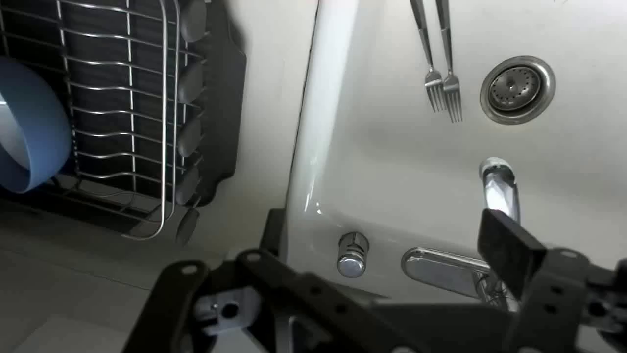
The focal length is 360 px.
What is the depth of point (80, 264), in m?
0.543
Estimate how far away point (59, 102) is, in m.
0.441
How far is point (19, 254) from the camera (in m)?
0.542
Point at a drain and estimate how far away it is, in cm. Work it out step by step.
Location: (517, 93)
Opposite edges: (517, 57), (517, 123)
Span in pixels = 123 - 57 = 66 px
Physical span: about 11.1 cm
Distance from the camera = focal length * physical span / span in pixels = 360 * 11.1 / 66 = 60.5 cm
